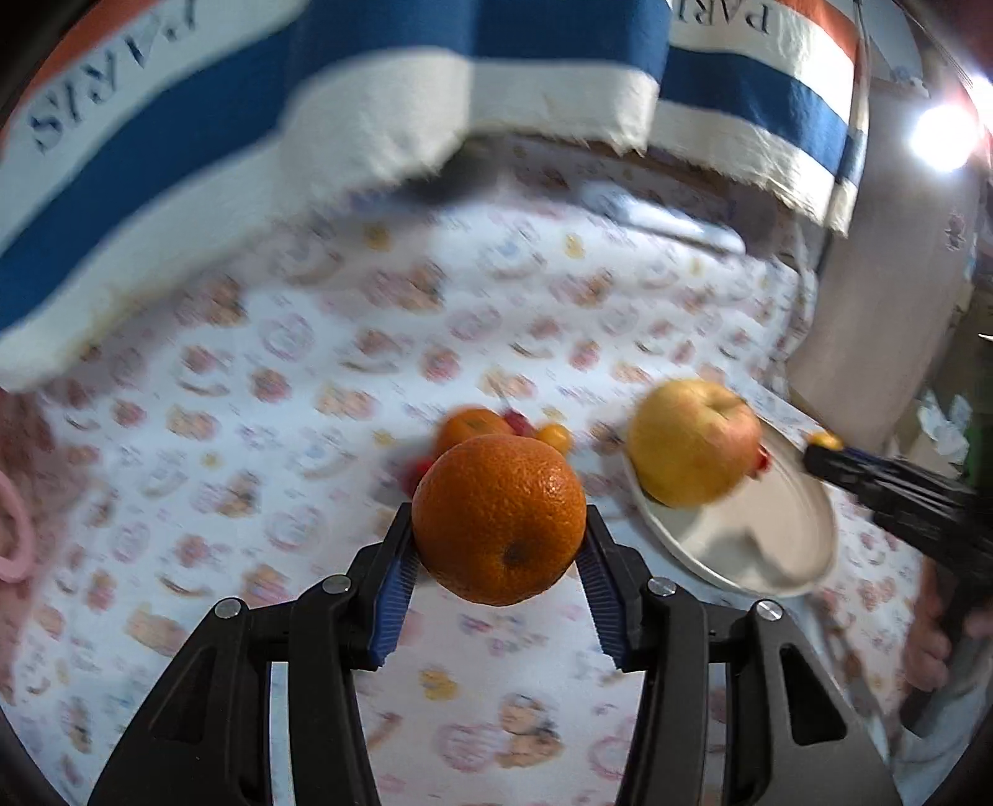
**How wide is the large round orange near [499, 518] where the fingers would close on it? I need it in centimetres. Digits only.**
4.6

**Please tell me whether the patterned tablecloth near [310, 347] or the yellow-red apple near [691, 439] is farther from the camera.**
patterned tablecloth

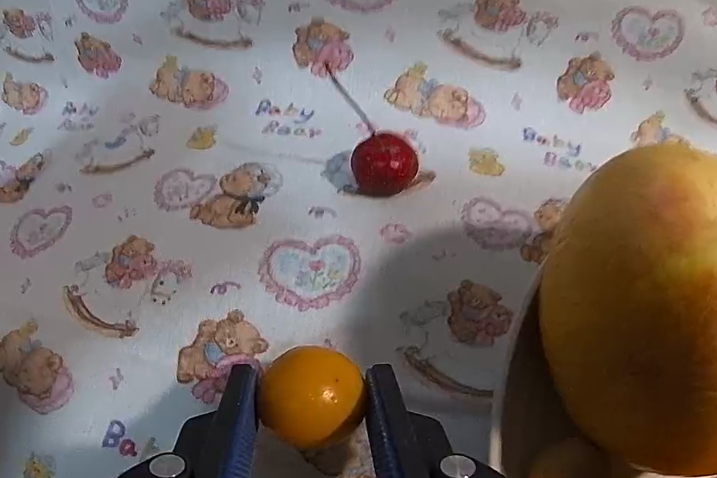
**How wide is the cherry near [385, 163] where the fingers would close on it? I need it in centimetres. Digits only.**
2.6

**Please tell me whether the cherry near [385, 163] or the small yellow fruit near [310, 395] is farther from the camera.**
cherry

